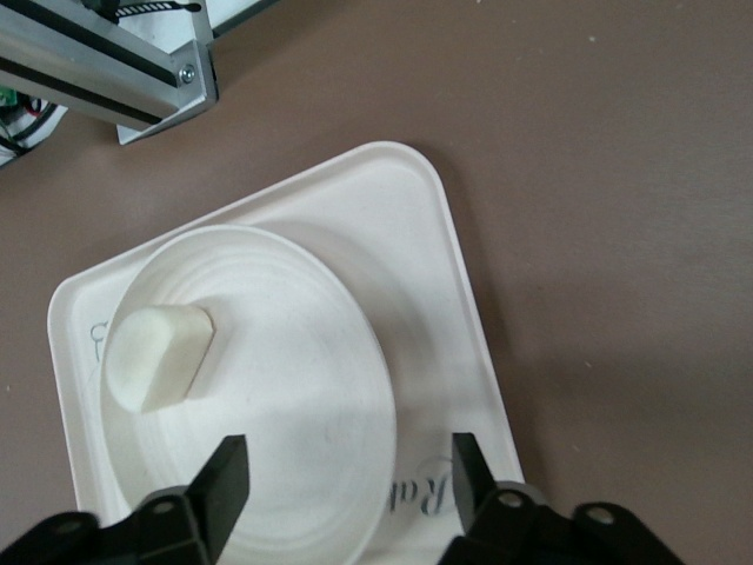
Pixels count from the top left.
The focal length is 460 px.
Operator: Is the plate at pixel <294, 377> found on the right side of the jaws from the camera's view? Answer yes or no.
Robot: No.
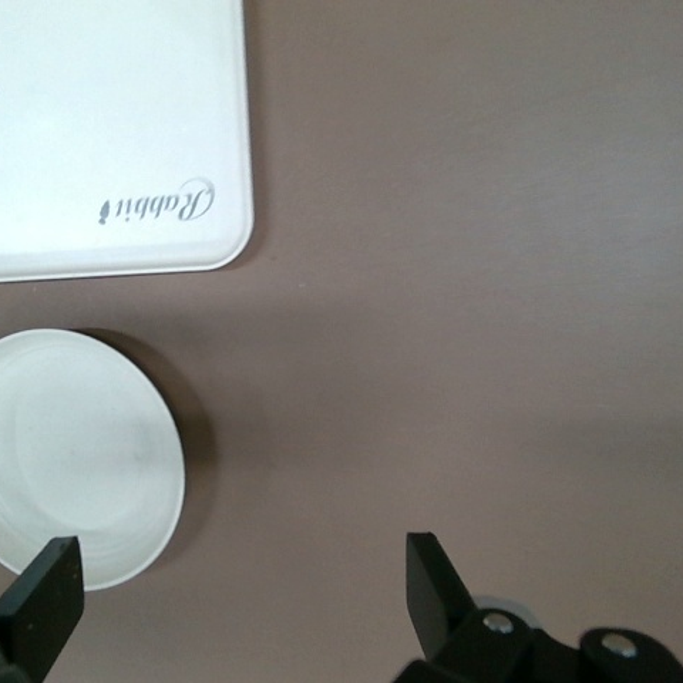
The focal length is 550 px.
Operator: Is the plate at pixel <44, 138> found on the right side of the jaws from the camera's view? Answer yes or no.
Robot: No.
